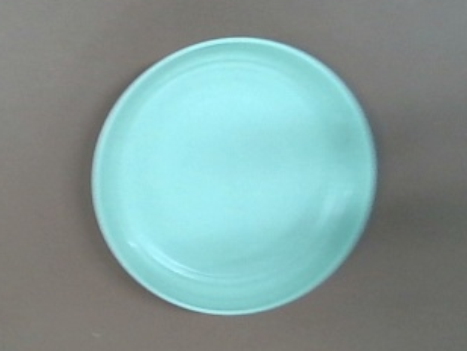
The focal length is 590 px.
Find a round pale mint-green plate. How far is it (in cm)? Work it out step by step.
Location: (235, 165)
Endpoints: (92, 176), (375, 176)
Size in pixels = 375 - 92 = 283 px
True size: about 19.9 cm
Depth = focal length * true size / size in pixels = 590 * 19.9 / 283 = 41.5 cm
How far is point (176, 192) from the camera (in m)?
0.433
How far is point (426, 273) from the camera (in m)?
0.458
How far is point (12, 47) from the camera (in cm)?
41.1
